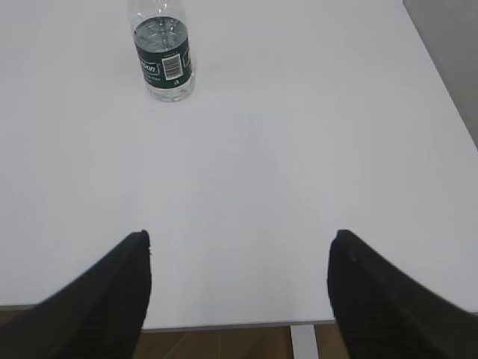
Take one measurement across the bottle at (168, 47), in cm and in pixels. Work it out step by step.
Actual span ≈ 5.7 cm
Opposite edges: (137, 53), (189, 44)
Span in pixels = √((189 − 137)² + (53 − 44)²) = 53 px
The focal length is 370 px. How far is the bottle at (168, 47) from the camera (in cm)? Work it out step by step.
Distance from the camera = focal length × actual span / span in pixels = 370 × 5.7 / 53 = 39.8 cm
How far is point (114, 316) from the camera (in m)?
0.086
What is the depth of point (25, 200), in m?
0.374
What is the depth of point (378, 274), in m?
0.087
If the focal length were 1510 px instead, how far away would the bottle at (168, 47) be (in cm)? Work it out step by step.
Distance from the camera = focal length × actual span / span in pixels = 1510 × 5.7 / 53 = 162.4 cm
